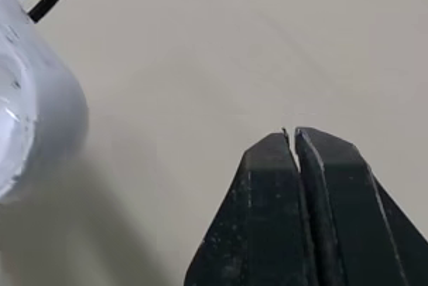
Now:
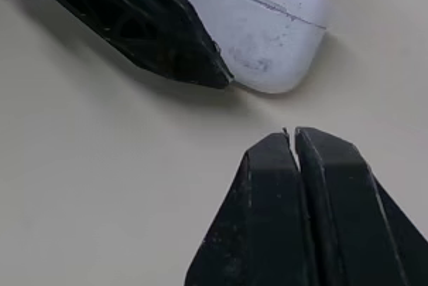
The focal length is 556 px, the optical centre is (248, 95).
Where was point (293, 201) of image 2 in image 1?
on the gripper
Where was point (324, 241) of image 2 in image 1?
on the gripper
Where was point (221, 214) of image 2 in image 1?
on the gripper
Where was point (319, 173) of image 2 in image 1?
on the gripper
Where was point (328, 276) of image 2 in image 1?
on the gripper
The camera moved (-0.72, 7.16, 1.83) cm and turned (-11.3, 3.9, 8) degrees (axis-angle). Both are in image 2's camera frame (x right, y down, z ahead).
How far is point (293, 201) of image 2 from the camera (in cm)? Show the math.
Same point in image 1: it moves with the camera, so can't triangulate
Estimated depth ≈ 7.2 cm
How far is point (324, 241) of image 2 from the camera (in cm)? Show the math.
Same point in image 1: it moves with the camera, so can't triangulate
Estimated depth ≈ 6.9 cm
